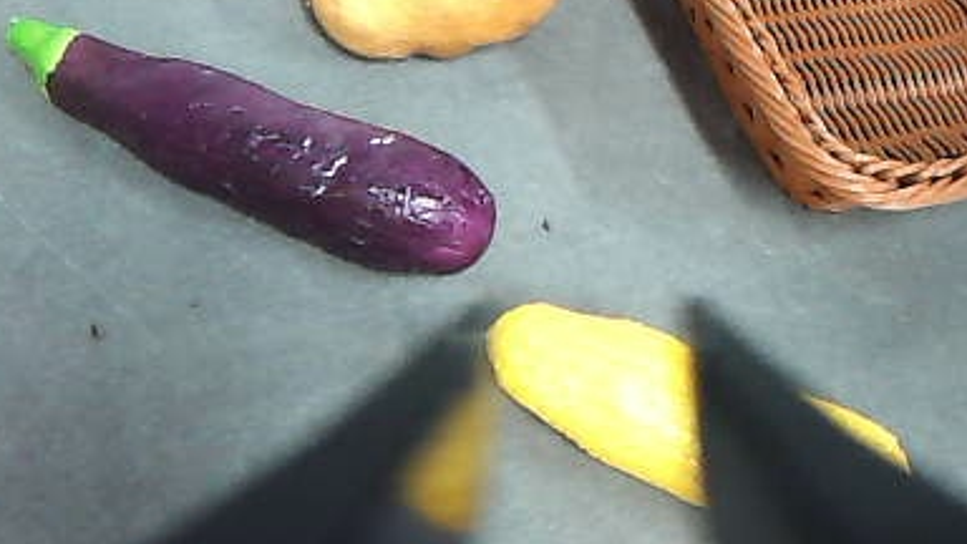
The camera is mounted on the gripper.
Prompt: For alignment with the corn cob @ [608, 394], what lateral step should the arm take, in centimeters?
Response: 0.6cm to the right

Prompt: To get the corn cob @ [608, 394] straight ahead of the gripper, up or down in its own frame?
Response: down

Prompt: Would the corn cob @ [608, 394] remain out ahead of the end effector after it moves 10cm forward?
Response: yes

